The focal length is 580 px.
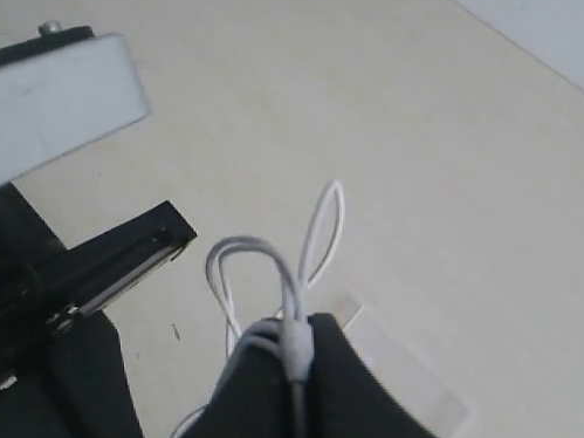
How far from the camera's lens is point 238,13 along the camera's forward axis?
66.1 centimetres

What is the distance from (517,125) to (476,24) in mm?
150

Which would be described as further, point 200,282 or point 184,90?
point 184,90

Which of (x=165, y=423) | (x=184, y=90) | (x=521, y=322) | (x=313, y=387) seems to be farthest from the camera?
(x=184, y=90)

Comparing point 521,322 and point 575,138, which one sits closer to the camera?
point 521,322

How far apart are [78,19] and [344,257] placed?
1.311 feet

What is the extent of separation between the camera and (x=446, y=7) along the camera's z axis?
0.695 m

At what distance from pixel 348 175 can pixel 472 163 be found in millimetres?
129

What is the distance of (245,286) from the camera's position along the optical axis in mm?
483

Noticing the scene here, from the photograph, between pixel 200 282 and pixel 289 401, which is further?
pixel 200 282

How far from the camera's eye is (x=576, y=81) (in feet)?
1.989

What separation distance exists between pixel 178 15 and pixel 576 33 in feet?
1.382

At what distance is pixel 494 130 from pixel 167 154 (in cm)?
33.6

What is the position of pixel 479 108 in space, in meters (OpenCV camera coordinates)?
(0.201, -0.119, 0.617)

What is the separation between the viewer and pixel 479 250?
20.89 inches

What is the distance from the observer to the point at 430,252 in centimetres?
52.5

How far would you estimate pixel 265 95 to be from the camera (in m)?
0.601

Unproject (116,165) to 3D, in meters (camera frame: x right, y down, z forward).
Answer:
(-0.166, -0.050, 0.542)

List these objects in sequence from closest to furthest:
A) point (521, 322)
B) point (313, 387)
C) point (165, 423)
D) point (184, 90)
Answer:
point (313, 387) < point (165, 423) < point (521, 322) < point (184, 90)

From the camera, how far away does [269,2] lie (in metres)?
0.675

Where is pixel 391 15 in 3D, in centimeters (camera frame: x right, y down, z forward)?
(11.8, -24.2, 68.0)

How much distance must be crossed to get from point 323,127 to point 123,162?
0.658ft

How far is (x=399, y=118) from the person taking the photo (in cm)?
60.0
